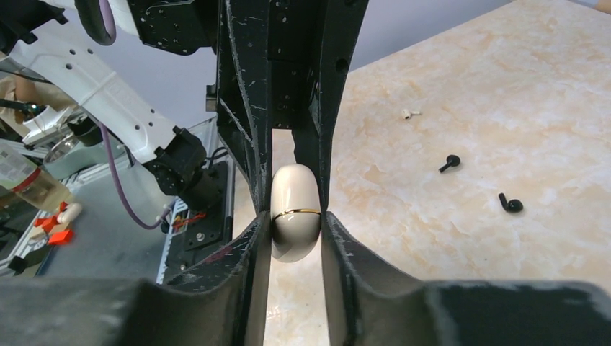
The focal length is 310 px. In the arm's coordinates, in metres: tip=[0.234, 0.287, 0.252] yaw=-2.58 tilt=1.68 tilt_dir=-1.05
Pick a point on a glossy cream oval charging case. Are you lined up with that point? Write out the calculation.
Glossy cream oval charging case: at (295, 202)
Where the gripper would land if lowered straight down: (297, 218)
Gap right in the image ≈ 0.004 m
Gap up in the image ≈ -0.003 m
Image right, in the arm's axes = (cos(yaw), sin(yaw)) = (cos(-2.58), sin(-2.58)) = (-0.846, -0.533)
Image up, in the arm's axes = (-sin(yaw), cos(yaw)) = (0.533, -0.846)
Move = gap right × image right + gap up × image up = 0.004 × (-0.846, -0.533) + (-0.003) × (0.533, -0.846) = (-0.005, 0.000) m
Goal = tip + move = (0.234, 0.287) + (-0.005, 0.000) = (0.229, 0.287) m
Distance to move = √((-0.005)² + 0.000²) = 0.005 m
Lined up (within 0.02 m)? 0.005 < 0.02, so yes
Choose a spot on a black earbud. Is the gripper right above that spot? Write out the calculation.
Black earbud: at (512, 205)
Where the gripper would land if lowered straight down: (297, 218)
Gap right in the image ≈ 0.177 m
Gap up in the image ≈ 0.137 m
Image right, in the arm's axes = (cos(yaw), sin(yaw)) = (cos(-2.58), sin(-2.58)) = (-0.846, -0.533)
Image up, in the arm's axes = (-sin(yaw), cos(yaw)) = (0.533, -0.846)
Move = gap right × image right + gap up × image up = 0.177 × (-0.846, -0.533) + 0.137 × (0.533, -0.846) = (-0.077, -0.210) m
Goal = tip + move = (0.234, 0.287) + (-0.077, -0.210) = (0.157, 0.077) m
Distance to move = √((-0.077)² + (-0.210)²) = 0.224 m
Lined up (within 0.02 m)? 0.224 ≥ 0.02, so no
